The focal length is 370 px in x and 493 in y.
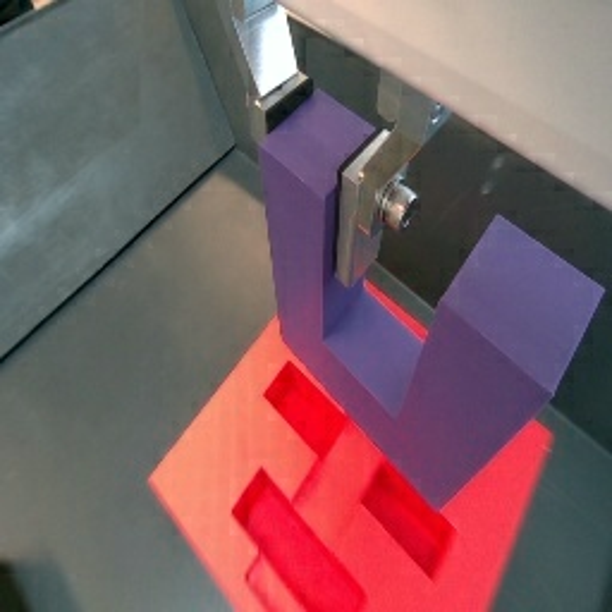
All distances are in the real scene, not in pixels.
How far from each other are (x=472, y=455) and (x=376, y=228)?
0.221 feet

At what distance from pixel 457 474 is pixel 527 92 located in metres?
0.11

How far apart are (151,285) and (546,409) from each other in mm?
433

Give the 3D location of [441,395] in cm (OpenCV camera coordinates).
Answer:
(4.8, 2.3, 12.5)

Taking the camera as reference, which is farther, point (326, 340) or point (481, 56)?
point (326, 340)

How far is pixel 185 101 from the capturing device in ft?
1.63

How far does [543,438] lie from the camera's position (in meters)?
0.30

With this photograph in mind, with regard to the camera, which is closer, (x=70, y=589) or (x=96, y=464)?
(x=70, y=589)

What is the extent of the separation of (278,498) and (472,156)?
10.98 inches

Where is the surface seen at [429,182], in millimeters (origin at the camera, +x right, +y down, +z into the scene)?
(128, -91, 366)

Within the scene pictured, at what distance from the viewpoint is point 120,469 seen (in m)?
0.35

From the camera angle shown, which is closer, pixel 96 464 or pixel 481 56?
pixel 481 56

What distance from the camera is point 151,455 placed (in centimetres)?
35.4

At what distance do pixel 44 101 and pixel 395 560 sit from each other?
49.6cm

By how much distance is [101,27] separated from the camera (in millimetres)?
445

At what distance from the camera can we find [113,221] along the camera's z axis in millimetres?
451

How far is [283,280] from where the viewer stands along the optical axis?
0.17 metres

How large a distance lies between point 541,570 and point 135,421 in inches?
14.81

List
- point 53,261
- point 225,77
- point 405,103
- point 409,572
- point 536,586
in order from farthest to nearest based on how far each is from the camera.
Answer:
point 225,77 → point 53,261 → point 536,586 → point 409,572 → point 405,103

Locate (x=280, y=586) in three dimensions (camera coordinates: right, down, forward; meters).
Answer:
(-0.013, 0.151, 0.265)

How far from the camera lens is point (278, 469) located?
29.3 centimetres

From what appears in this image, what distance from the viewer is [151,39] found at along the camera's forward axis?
0.47 meters

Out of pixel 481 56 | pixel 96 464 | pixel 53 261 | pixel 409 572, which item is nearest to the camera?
pixel 481 56
